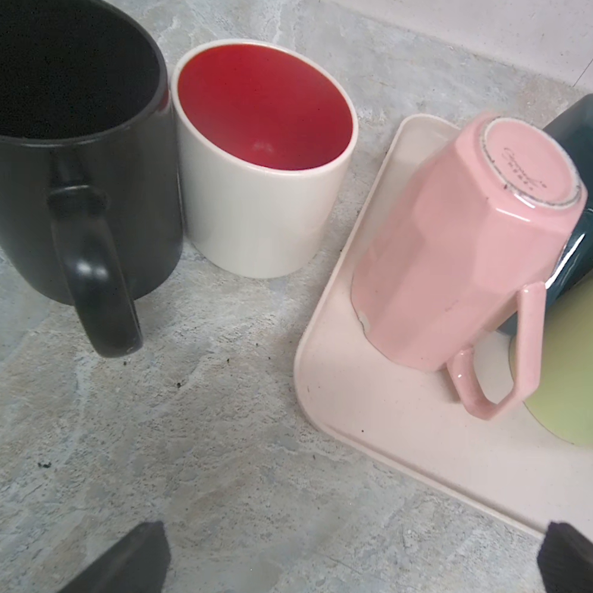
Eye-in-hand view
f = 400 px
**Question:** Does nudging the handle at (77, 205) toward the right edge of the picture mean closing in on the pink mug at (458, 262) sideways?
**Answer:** yes

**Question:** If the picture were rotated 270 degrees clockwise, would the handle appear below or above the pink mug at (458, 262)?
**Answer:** below

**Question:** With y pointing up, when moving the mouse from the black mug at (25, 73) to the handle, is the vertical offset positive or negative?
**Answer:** negative

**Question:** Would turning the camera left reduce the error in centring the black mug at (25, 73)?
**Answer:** yes

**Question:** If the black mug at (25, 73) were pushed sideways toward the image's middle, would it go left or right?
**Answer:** right

